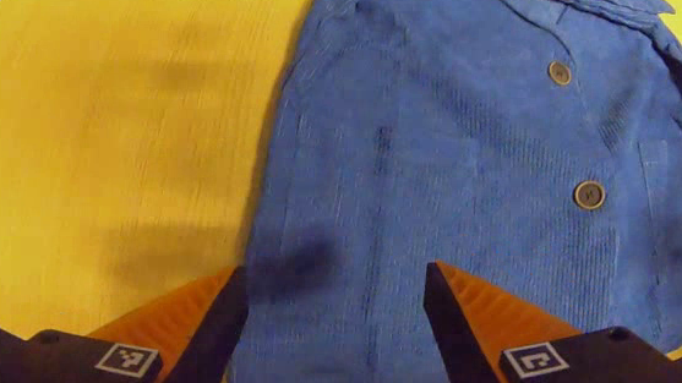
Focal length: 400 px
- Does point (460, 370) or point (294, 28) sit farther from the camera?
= point (294, 28)
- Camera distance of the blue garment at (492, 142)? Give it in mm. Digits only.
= 226
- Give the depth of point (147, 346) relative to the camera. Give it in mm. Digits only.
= 85
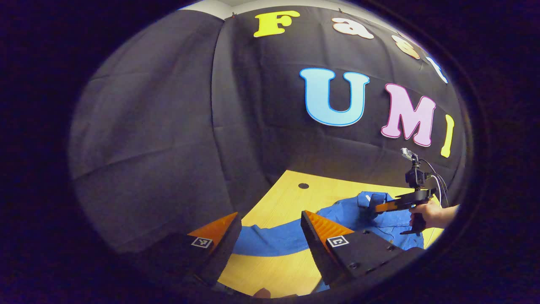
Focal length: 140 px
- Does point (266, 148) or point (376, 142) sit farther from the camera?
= point (266, 148)
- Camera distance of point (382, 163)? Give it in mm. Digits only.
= 525
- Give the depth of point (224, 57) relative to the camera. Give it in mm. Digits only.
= 509
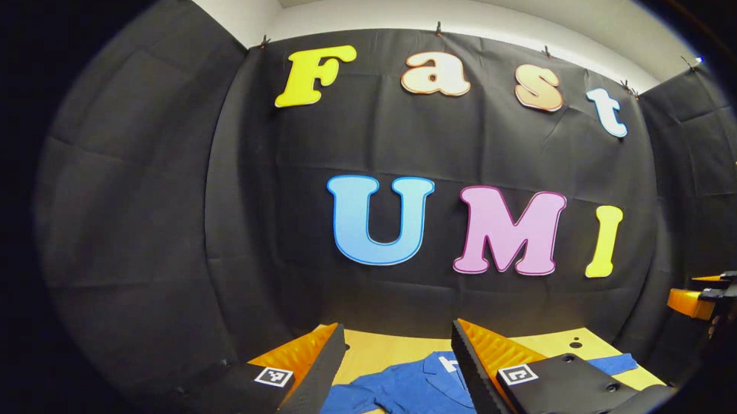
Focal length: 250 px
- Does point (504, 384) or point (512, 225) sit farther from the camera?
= point (512, 225)
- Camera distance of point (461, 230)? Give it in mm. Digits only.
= 689
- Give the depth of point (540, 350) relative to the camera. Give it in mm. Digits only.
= 511
